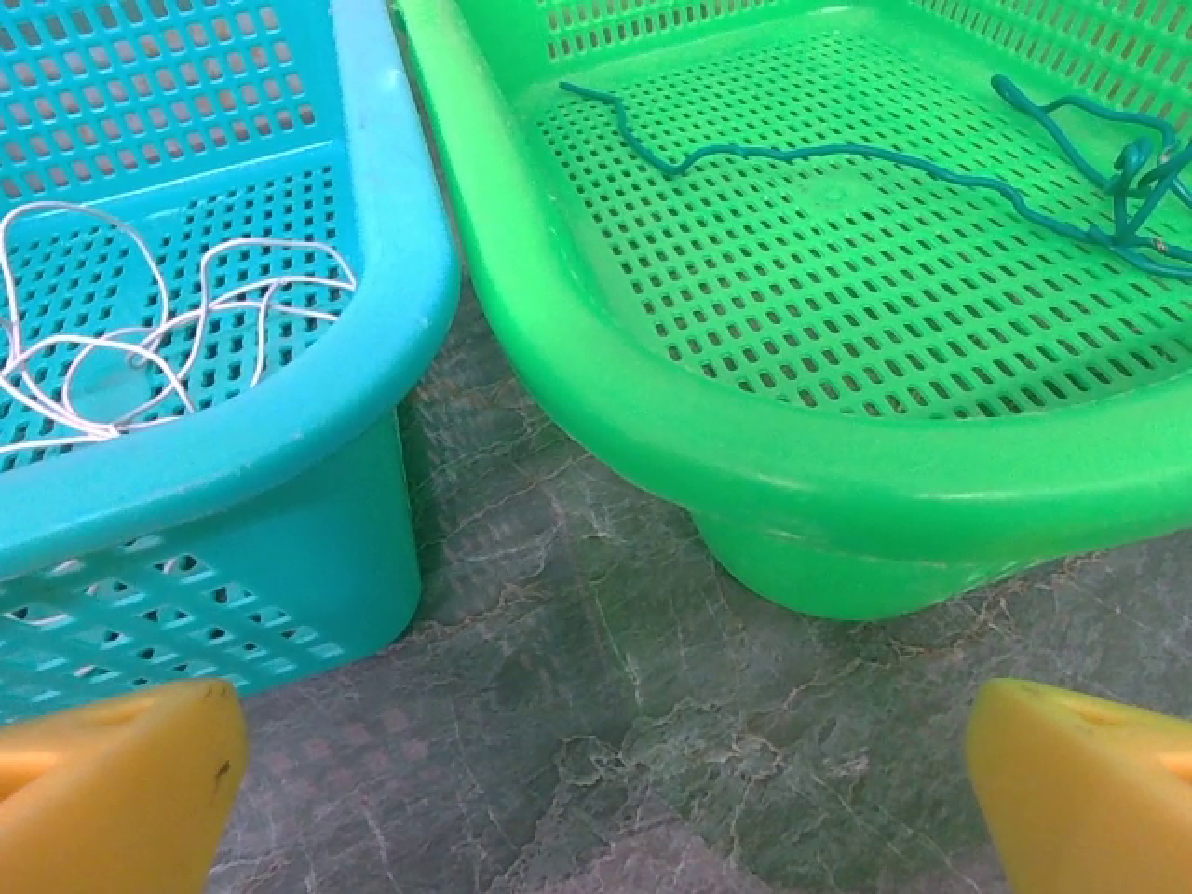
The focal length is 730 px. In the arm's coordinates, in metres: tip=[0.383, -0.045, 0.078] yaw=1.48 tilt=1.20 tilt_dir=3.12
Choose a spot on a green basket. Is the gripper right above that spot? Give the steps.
Green basket: at (615, 354)
Going straight down, the gripper lands at: (661, 842)
Error right in the picture: about 0.006 m (as if seen from straight overhead; perspective puts the point's pixel left of the landing spot)
Error up in the picture: about 0.030 m
Picture right, in the arm's axes = (cos(yaw), sin(yaw)) = (cos(1.48), sin(1.48)) = (0.091, 0.996)
Picture up, in the arm's axes = (-sin(yaw), cos(yaw)) = (-0.996, 0.091)
Move = error right * picture right + error up * picture up = 0.006 * (0.091, 0.996) + 0.030 * (-0.996, 0.091) = (-0.029, 0.009) m
New position = tip + move = (0.383, -0.045) + (-0.029, 0.009) = (0.354, -0.036) m
Length of the move = sqrt((-0.029)^2 + 0.009^2) = 0.030 m
Lined up (within 0.02 m)? 0.030 >= 0.02, so no
